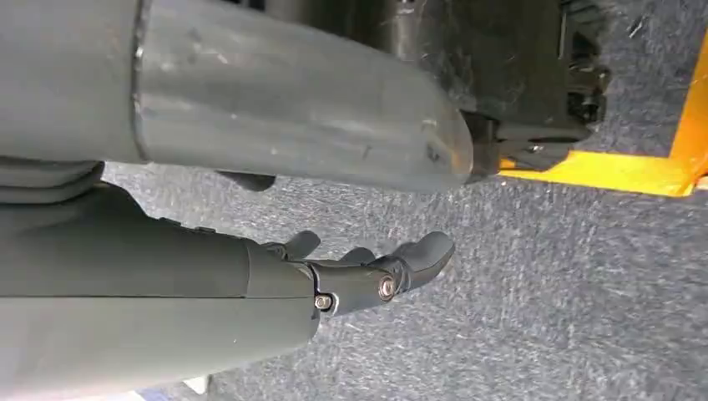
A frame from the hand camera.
Depth of point column 524, row 241 from the viewer (inches)?
27.6 in
Farther one, point column 501, row 247 or point column 231, row 225?
point column 231, row 225
Tell which is farther away: point column 481, row 356 or point column 508, row 116.
point column 481, row 356
Camera distance of point column 558, row 355 (inches)?
26.6 in
